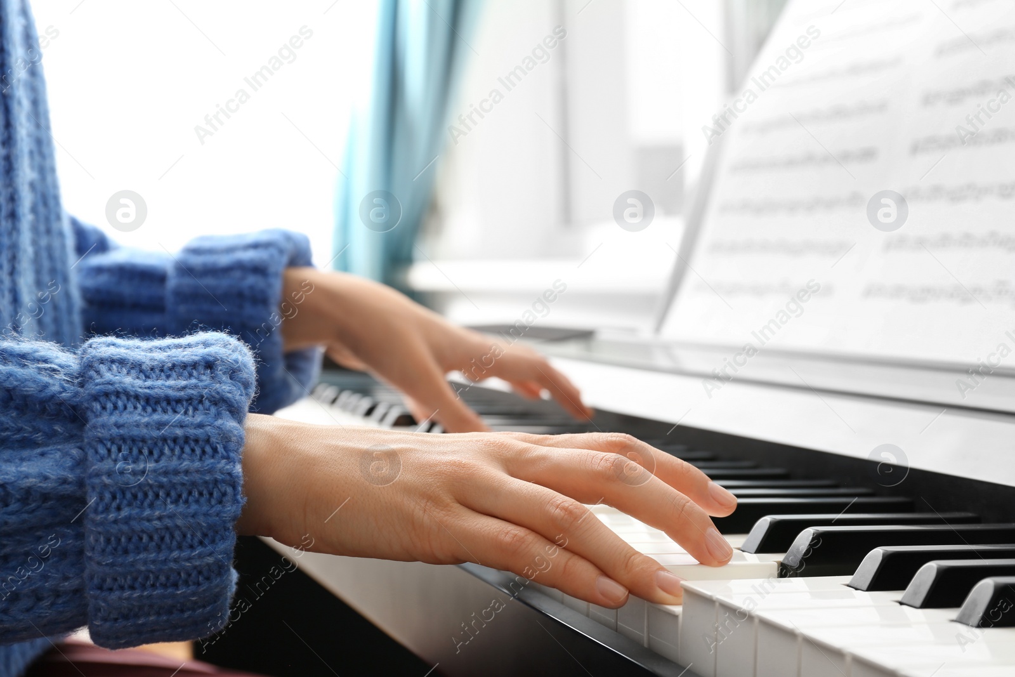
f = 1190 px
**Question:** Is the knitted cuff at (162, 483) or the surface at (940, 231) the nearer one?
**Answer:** The knitted cuff at (162, 483) is closest.

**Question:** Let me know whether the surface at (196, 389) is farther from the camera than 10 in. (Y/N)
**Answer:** Y

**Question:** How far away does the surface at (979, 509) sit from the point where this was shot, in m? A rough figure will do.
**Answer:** Estimated at 0.44 m.

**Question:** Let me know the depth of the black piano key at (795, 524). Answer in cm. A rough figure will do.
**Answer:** 43 cm.

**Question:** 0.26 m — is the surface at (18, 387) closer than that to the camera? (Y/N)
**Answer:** N

